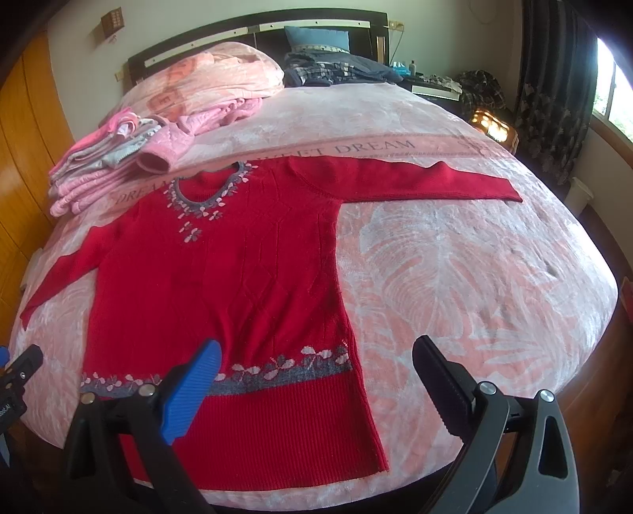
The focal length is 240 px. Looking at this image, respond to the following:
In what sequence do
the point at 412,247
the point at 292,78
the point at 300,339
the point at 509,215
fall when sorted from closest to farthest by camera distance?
the point at 300,339
the point at 412,247
the point at 509,215
the point at 292,78

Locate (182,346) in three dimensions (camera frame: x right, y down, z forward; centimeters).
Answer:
(-15.9, 9.0, 24.7)

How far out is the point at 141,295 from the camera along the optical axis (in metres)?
0.290

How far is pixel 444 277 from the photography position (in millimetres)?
287

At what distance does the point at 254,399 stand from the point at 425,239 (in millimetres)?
302

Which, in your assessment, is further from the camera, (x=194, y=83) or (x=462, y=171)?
(x=194, y=83)

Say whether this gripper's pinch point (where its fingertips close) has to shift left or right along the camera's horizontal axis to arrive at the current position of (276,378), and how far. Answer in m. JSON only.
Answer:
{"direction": "left", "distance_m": 0.041}

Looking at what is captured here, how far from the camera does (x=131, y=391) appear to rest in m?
0.207

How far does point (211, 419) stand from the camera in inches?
7.78

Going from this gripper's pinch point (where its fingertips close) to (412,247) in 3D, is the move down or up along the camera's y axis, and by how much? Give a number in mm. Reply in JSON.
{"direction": "up", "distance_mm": 68}

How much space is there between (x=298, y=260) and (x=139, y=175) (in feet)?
2.021

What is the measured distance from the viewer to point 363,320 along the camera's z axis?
0.868 feet

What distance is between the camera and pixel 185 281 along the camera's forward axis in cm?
30.2

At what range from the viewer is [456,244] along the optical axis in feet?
1.046

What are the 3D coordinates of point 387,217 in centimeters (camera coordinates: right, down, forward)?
(11.1, -8.2, 35.9)

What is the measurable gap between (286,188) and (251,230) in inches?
4.36

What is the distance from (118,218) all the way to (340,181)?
51.3 centimetres

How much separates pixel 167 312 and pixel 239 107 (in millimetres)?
838

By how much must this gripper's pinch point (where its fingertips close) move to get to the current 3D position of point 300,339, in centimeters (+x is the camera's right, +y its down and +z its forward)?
(-1.8, 3.6, 12.0)

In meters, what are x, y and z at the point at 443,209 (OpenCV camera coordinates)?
(0.219, -0.104, 0.368)

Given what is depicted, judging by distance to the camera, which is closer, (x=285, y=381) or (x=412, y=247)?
(x=285, y=381)

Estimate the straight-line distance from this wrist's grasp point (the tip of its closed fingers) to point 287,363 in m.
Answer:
0.123

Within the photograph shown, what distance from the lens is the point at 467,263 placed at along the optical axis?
0.297 m

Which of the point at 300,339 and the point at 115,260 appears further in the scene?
the point at 115,260

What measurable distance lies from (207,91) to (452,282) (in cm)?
101.4

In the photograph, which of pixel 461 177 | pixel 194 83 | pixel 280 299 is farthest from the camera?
pixel 194 83

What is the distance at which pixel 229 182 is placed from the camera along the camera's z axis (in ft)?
1.371
